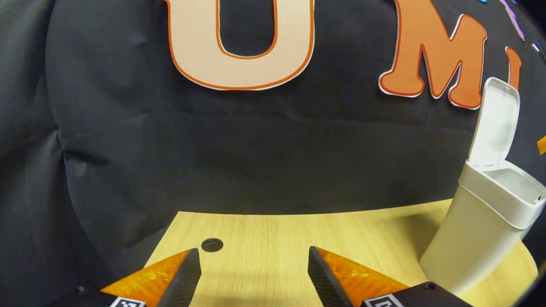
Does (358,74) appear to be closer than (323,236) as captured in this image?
Yes

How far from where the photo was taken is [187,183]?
553mm

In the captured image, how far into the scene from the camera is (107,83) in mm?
358

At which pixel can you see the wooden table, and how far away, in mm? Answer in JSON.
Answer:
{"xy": [268, 235], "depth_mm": 545}

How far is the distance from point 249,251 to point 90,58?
64.2cm

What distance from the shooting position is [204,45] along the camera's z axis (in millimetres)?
378

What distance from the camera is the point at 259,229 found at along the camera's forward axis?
0.57 meters

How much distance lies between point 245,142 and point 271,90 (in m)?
0.14

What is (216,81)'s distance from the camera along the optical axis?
0.41 meters

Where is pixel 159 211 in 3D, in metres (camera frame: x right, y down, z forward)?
(-0.338, 0.200, 0.570)

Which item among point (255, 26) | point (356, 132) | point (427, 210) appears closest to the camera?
point (255, 26)

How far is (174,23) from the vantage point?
13.68 inches

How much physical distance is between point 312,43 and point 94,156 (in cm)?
54.9

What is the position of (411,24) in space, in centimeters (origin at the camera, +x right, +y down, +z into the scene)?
(30.1, -30.9, 30.9)

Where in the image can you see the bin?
(471,235)

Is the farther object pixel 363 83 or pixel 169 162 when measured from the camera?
pixel 169 162

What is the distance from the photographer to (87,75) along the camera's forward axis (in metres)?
0.31

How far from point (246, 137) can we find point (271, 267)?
13.63 inches

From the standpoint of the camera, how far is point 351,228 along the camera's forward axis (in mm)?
553
